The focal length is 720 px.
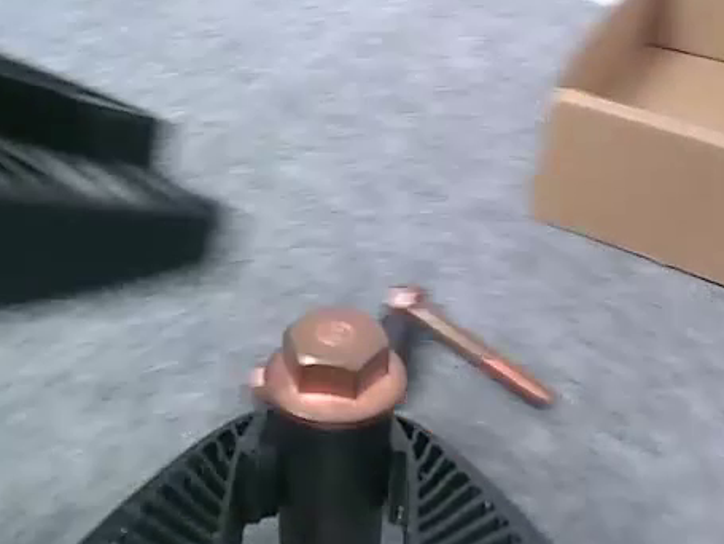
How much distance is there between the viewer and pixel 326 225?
342 mm

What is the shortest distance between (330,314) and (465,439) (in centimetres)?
16.1

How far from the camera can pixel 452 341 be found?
0.931ft

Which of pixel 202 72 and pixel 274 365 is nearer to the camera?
pixel 274 365

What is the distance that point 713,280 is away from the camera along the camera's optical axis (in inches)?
12.34

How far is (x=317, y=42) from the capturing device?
45.3 centimetres

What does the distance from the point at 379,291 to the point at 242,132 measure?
0.442 feet

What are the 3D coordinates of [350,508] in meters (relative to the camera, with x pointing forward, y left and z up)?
(0.119, 0.002, -0.040)

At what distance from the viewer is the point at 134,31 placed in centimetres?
46.6

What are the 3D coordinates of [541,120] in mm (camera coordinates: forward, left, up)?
(397, -99, 83)

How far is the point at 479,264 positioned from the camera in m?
0.324

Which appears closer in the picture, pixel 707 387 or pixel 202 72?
pixel 707 387

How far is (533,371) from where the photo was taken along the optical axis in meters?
0.284

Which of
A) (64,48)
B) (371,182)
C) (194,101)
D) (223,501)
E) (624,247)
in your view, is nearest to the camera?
(223,501)

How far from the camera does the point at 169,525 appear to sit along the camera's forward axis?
0.096 meters

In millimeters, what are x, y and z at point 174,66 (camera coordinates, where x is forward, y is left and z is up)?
(437, 112, 123)

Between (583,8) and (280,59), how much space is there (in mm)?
203

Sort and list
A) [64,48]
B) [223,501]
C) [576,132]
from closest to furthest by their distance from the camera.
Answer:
[223,501] < [576,132] < [64,48]

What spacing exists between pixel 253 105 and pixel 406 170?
0.329 ft

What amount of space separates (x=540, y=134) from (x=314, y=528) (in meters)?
0.310

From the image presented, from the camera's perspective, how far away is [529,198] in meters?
0.354

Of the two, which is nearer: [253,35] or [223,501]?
[223,501]

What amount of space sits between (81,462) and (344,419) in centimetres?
18.5
